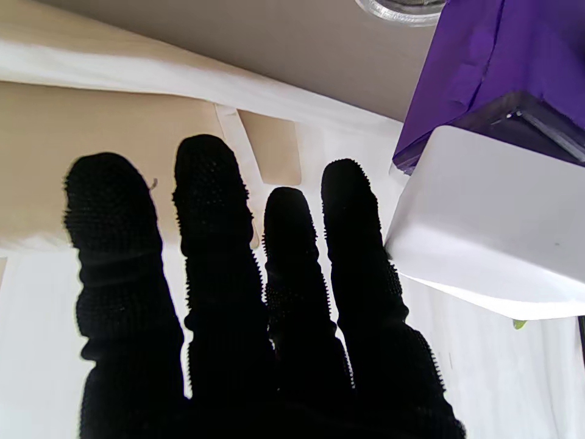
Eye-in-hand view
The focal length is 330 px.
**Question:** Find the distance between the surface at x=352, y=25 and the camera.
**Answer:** 40.5 centimeters, roughly.

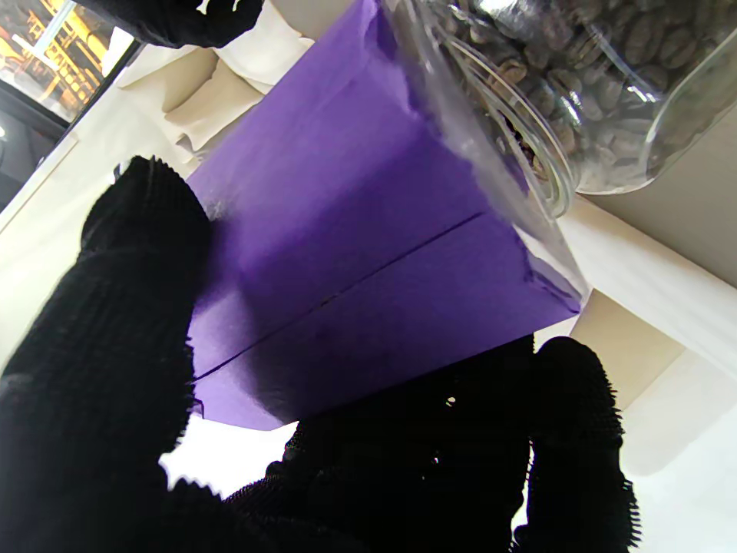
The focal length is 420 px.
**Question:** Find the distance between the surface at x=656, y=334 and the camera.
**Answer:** 40.4 centimeters, roughly.

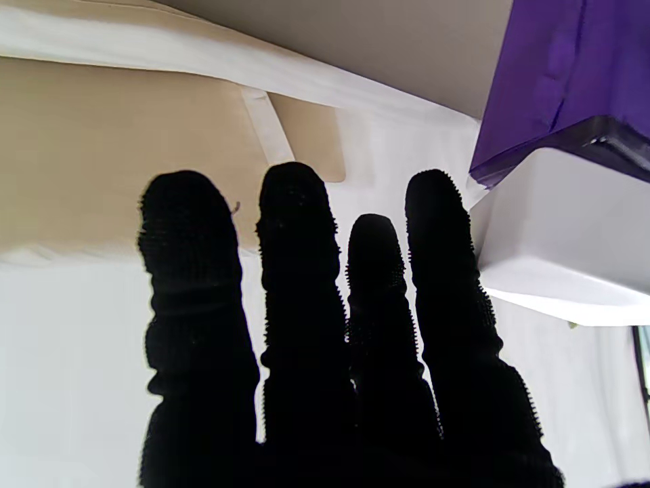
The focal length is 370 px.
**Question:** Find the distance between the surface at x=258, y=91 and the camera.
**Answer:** 46.6 centimeters, roughly.

